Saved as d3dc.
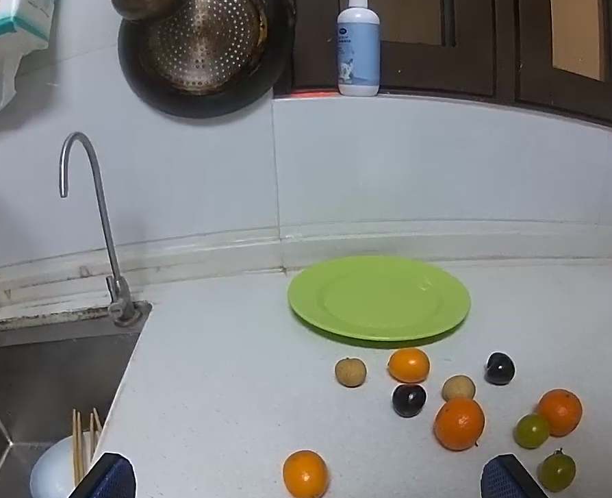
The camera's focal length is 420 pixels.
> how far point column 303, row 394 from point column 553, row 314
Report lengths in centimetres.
34.5cm.
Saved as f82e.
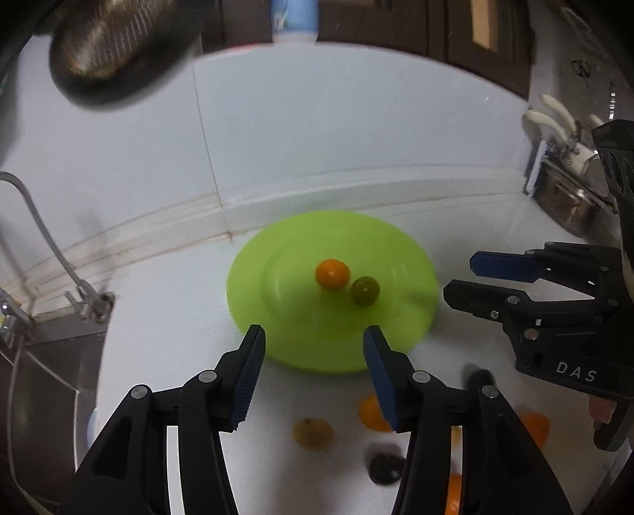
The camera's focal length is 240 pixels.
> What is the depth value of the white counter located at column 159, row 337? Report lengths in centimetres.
21.2cm.
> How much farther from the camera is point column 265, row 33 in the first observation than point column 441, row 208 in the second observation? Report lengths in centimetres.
10.4cm.
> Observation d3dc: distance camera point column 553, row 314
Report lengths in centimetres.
46.8cm.
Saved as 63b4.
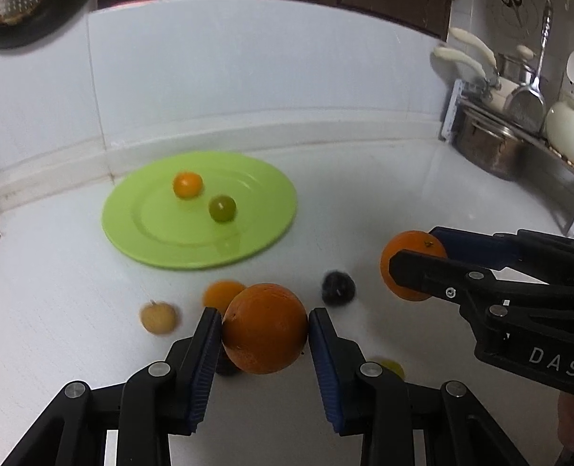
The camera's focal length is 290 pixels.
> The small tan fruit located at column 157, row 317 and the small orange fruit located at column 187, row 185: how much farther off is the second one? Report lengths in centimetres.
12.6cm.
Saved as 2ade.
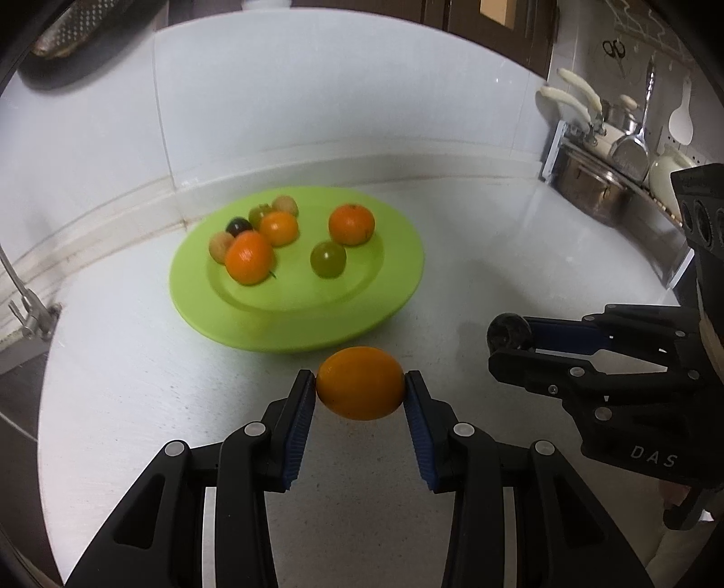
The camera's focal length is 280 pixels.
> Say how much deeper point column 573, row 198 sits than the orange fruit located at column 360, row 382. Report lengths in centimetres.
32.6cm.
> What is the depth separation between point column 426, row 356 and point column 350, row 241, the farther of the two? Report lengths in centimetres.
5.6cm.
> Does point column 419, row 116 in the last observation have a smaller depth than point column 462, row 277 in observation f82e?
No.
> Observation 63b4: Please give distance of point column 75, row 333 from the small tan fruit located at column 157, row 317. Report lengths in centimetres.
8.3cm.
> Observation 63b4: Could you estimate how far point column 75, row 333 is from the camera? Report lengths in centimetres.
17.9cm.
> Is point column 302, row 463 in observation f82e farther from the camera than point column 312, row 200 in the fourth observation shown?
No.
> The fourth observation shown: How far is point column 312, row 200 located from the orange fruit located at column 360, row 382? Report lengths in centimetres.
23.6cm.
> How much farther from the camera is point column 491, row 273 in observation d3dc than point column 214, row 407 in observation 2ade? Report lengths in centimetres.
44.2cm.
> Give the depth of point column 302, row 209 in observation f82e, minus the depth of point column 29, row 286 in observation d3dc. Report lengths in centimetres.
-23.6cm.
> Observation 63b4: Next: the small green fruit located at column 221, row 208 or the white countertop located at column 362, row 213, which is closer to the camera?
The small green fruit.
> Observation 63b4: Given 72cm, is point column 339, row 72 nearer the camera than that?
Yes.
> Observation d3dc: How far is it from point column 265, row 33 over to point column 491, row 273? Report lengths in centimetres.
45.5cm.
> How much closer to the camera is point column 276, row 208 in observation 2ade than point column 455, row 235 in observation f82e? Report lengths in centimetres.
6.5cm.
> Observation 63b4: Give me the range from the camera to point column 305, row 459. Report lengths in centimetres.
13.8cm.
